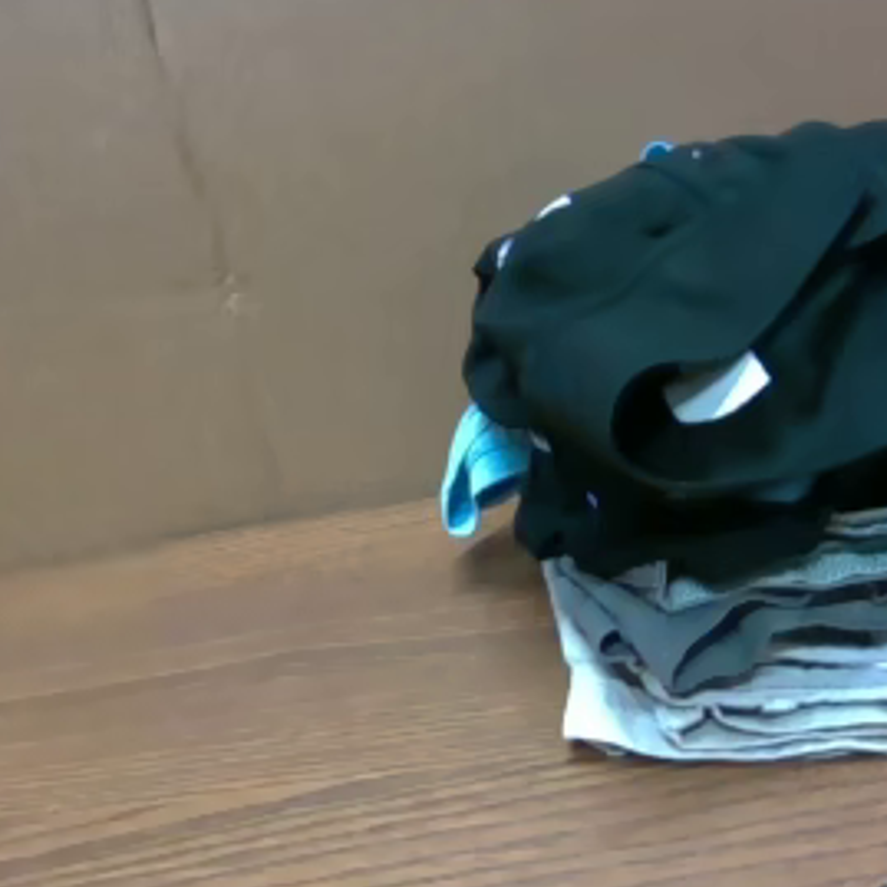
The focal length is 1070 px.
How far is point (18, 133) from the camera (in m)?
0.56
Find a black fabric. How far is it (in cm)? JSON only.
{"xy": [799, 245], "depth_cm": 35.5}
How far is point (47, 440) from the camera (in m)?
0.64
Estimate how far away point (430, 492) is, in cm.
64.6
